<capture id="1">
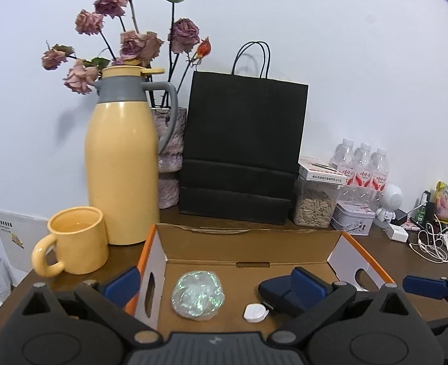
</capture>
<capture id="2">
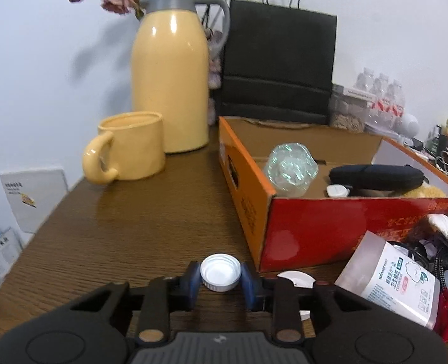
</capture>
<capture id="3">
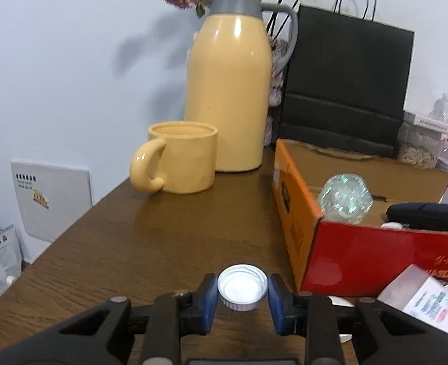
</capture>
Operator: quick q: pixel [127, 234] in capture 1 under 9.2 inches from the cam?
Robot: No
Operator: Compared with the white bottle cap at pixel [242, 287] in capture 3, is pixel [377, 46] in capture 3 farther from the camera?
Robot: Yes
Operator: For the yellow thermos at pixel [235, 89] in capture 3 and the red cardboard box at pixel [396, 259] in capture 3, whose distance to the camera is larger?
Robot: Probably the yellow thermos.
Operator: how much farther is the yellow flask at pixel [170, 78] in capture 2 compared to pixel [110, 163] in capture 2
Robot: Roughly 1.8 inches.
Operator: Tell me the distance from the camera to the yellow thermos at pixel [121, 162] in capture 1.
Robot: Roughly 13.7 inches.
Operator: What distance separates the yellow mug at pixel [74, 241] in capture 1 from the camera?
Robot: About 10.7 inches.
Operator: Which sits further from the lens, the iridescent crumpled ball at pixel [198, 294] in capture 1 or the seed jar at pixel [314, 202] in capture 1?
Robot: The seed jar sits farther back.
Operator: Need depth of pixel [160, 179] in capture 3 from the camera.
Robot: Approximately 14.3 inches.
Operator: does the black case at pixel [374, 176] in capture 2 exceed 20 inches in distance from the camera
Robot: No
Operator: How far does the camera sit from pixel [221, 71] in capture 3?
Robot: Approximately 15.7 inches.
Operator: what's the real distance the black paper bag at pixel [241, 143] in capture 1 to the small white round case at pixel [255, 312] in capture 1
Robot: Around 13.6 inches.
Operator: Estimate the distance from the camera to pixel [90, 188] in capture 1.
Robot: 14.0 inches or so.
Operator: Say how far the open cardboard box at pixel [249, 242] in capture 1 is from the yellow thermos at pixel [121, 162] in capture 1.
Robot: Straight line: 9.5 inches.
